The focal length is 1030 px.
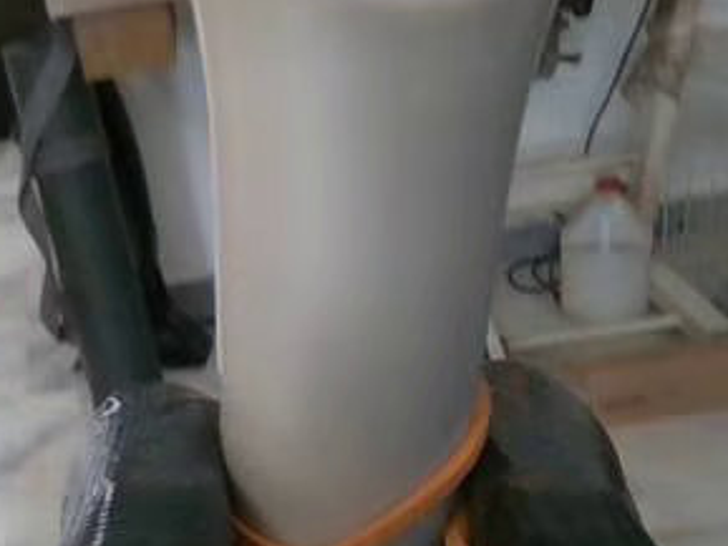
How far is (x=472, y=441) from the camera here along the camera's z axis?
7.7 centimetres

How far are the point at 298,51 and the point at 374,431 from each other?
0.087 ft

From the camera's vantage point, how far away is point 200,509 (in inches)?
2.75

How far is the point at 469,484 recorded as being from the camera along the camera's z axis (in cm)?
7.7

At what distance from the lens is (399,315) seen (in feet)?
0.226

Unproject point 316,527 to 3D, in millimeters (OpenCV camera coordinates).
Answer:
(-4, 19, 75)

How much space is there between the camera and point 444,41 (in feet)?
0.207

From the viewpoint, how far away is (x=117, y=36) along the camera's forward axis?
1.280m

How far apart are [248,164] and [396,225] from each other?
1.1 cm

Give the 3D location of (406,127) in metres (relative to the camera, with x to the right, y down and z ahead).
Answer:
(0.002, -0.009, 0.065)

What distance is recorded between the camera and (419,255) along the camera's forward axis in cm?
6.8

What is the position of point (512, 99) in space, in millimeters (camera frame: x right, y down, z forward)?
(10, -11, 69)

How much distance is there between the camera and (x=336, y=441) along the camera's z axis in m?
0.072

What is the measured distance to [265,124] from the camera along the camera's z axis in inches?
2.58
